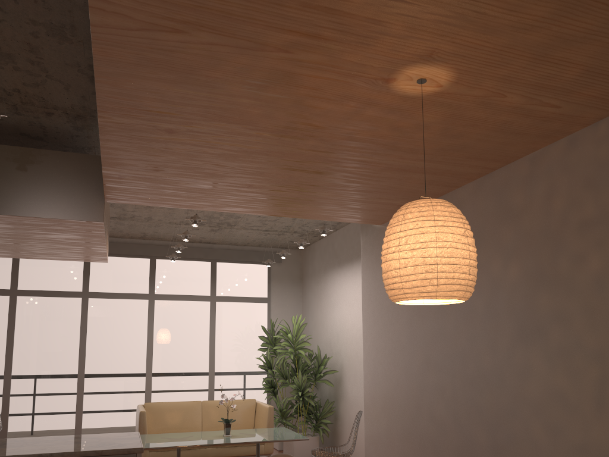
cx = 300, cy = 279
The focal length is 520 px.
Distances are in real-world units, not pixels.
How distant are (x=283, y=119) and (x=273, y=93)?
0.29 metres

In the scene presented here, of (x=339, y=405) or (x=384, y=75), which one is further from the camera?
(x=339, y=405)

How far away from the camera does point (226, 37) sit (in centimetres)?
210

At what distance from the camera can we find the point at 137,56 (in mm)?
2228

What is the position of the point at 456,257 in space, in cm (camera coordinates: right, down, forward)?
(63, -9, 212)

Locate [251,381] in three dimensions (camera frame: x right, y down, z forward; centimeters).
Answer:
(-84, 177, 907)

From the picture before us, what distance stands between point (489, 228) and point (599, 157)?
0.93 meters

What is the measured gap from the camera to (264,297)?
933cm

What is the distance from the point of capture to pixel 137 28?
2.04 m

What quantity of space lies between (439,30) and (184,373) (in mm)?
7546

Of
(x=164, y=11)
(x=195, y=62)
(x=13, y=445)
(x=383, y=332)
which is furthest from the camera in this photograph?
(x=383, y=332)

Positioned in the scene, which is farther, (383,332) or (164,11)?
(383,332)

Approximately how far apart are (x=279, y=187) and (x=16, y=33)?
6.31 feet

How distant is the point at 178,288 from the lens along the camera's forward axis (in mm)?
8862

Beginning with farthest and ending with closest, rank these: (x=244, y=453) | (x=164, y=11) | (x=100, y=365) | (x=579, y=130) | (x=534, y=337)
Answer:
(x=100, y=365)
(x=244, y=453)
(x=534, y=337)
(x=579, y=130)
(x=164, y=11)

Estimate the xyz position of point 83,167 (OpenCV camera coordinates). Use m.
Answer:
(-1.81, -0.94, 4.39)

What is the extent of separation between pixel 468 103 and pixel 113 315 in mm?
7131

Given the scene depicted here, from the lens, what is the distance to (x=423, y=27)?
2.04 m

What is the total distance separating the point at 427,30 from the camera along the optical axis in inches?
80.9

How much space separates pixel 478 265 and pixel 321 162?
53.5 inches

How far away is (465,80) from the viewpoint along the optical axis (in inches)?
95.7

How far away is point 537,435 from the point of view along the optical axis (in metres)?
3.19

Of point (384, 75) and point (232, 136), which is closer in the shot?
point (384, 75)
